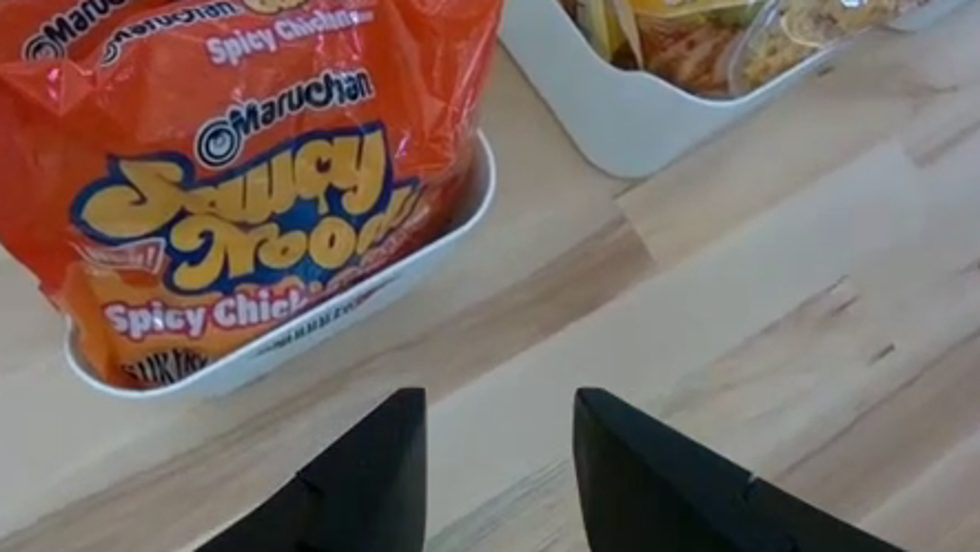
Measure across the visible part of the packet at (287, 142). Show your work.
Real span ≈ 12.6 cm
Edges: (10, 250), (488, 65)
Span in pixels = sqrt((488 - 10)^2 + (250 - 65)^2) = 513 px
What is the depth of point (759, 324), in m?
0.32
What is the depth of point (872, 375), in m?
0.32
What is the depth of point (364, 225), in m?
0.19
